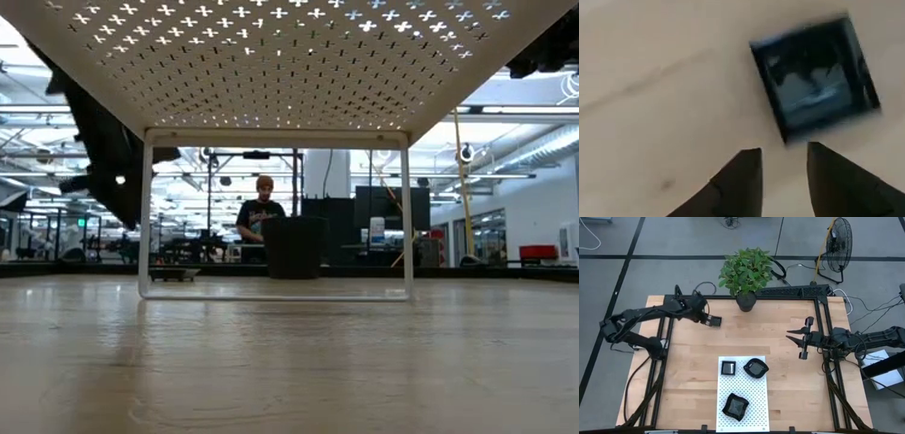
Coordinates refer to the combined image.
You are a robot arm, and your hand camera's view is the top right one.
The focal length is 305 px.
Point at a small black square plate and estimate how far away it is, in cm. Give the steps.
Pixel: (817, 78)
Endpoints: (767, 94), (864, 60)
Size in pixels = √((864 − 767)² + (94 − 60)²) = 103 px
Physical size ≈ 6.3 cm
Depth = focal length × physical size ÷ size in pixels = 305 × 6.3 ÷ 103 = 18.7 cm
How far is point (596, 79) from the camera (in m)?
0.17
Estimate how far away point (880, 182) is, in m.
0.07
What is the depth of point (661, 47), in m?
0.18
